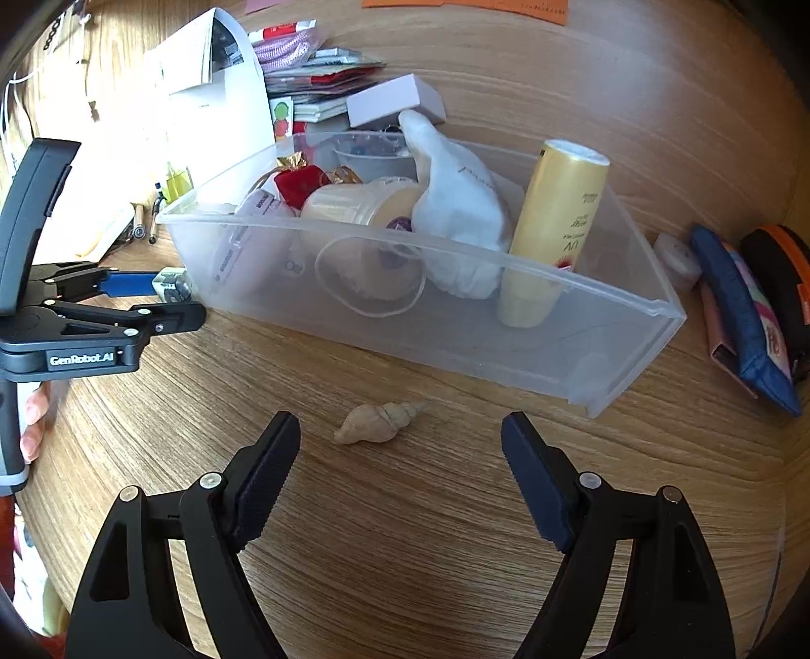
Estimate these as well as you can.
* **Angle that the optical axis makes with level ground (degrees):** 48°
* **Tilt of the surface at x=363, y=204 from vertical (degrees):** 65°
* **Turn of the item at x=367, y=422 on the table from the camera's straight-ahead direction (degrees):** 71°
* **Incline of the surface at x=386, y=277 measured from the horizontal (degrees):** 83°
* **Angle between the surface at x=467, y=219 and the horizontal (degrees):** 71°
